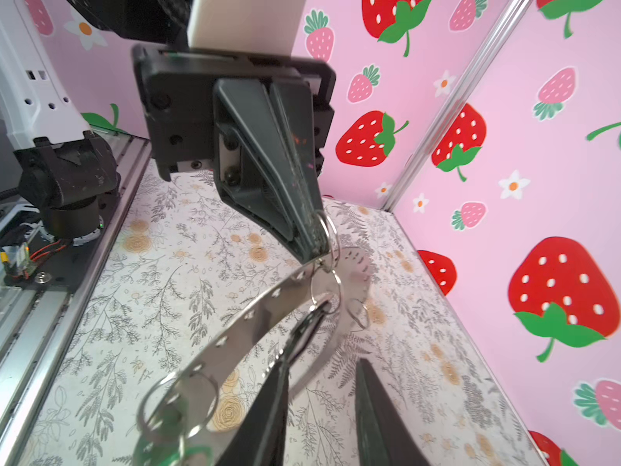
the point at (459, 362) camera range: 529 mm
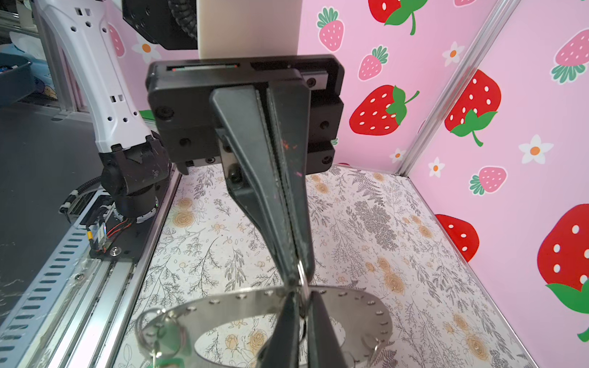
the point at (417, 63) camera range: 668 mm
